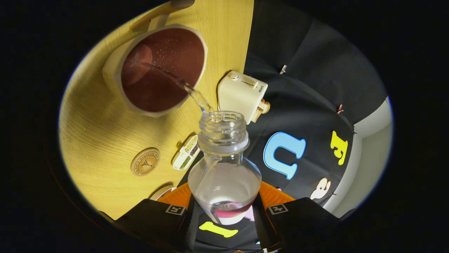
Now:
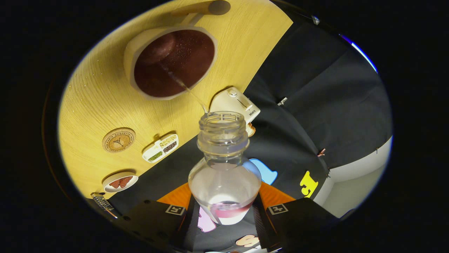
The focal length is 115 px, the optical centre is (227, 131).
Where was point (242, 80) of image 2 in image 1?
[237, 61]
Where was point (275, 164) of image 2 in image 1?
[300, 132]
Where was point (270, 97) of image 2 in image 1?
[270, 68]
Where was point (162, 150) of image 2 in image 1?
[189, 154]
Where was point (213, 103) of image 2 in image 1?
[219, 92]
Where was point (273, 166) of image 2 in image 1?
[298, 134]
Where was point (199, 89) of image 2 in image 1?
[201, 85]
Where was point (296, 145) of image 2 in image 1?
[313, 108]
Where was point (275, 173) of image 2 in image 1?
[302, 141]
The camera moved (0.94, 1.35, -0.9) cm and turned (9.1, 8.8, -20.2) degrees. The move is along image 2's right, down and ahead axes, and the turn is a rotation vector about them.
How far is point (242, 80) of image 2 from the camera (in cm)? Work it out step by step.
Same point in image 1: (237, 61)
Lens distortion: too large to triangulate
Estimated depth ≈ 49.6 cm
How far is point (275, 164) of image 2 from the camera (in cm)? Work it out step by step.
Same point in image 1: (300, 132)
Lens distortion: too large to triangulate
Estimated depth ≈ 79.3 cm
